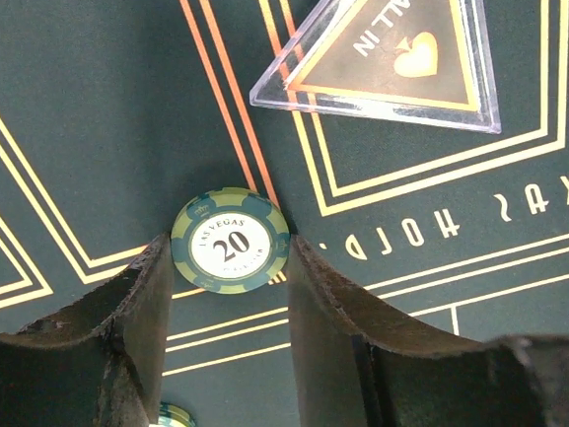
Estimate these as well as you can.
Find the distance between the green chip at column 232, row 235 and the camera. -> About 13.7 cm.
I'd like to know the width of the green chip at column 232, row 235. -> About 3.8 cm.
